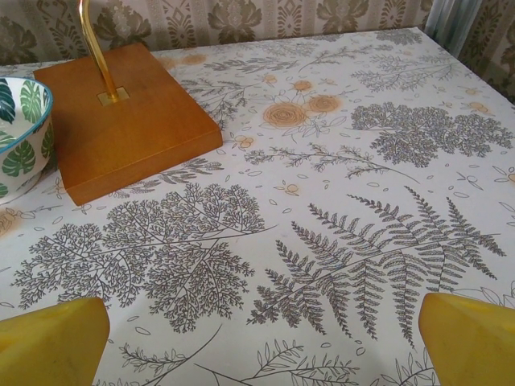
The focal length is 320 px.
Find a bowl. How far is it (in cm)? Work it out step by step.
Pixel: (16, 129)
Edges: (26, 79), (26, 190)
Span in the image = 190 - 79 = 111 px
Actual span: about 8.6 cm
Depth = focal length * actual span / span in the image = 320 * 8.6 / 111 = 24.8 cm
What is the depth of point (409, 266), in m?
0.18
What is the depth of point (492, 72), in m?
0.38
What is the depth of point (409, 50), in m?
0.38
